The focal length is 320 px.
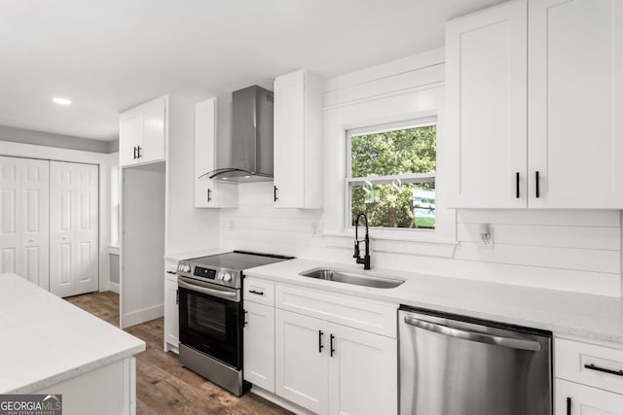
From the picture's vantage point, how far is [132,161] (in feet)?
11.8

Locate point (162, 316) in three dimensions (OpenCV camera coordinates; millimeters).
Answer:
(-1898, 1385, 4121)

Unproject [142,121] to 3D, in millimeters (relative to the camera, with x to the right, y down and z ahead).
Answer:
(-1793, -910, 3445)

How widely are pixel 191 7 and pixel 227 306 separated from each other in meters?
1.95

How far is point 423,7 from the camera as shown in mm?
1793

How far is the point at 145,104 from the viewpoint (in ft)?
11.2

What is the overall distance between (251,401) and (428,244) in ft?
5.55

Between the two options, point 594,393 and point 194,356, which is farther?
point 194,356

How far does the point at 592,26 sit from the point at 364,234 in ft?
5.73

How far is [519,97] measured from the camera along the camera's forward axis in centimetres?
167

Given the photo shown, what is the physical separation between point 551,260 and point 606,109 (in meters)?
0.85

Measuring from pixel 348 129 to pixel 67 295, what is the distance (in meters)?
5.04

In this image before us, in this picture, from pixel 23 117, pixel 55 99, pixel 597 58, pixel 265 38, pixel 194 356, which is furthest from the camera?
pixel 23 117

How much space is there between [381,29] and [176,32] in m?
1.29

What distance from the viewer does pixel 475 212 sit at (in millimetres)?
2100

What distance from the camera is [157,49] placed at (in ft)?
7.44

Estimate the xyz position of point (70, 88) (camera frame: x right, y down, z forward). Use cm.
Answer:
(-225, -111, 303)

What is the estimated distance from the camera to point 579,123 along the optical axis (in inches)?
60.2

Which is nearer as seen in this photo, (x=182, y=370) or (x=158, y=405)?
(x=158, y=405)

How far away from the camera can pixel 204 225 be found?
140 inches

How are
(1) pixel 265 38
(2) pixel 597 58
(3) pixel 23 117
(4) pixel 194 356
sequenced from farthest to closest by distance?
(3) pixel 23 117 → (4) pixel 194 356 → (1) pixel 265 38 → (2) pixel 597 58

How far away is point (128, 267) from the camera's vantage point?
3754 mm
